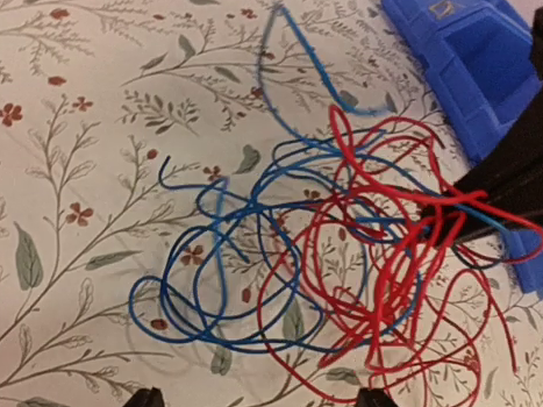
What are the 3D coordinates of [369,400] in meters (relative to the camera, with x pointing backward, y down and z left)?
(-0.086, 0.047, -0.024)

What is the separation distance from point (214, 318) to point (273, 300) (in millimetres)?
36

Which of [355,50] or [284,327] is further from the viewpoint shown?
[355,50]

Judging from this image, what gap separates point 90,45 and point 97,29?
2.1 centimetres

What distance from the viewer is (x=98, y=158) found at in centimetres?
20.5

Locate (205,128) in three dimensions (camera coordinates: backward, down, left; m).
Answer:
(-0.250, -0.048, 0.042)

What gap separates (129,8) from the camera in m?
0.278

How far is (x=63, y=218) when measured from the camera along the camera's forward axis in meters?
0.181

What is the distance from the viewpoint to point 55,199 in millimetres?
183

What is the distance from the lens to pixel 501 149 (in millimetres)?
115

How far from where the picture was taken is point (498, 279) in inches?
12.30

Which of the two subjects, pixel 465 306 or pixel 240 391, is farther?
pixel 465 306

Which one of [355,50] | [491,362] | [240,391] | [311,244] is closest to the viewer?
[240,391]

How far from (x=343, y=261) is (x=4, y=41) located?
273mm

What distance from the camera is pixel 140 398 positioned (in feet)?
0.275

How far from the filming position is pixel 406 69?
0.427m

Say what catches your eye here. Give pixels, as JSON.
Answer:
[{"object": "cables", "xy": [374, 271]}]

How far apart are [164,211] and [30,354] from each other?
0.102 metres
